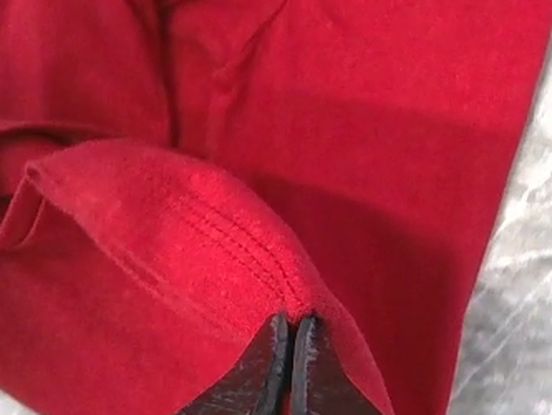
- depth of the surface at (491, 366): 0.251 m
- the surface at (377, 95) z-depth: 0.253 m
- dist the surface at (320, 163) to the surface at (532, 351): 0.111 m
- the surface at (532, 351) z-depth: 0.245 m
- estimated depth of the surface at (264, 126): 0.268 m
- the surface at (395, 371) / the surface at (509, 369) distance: 0.045 m
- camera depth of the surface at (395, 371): 0.256 m
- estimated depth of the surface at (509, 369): 0.248 m
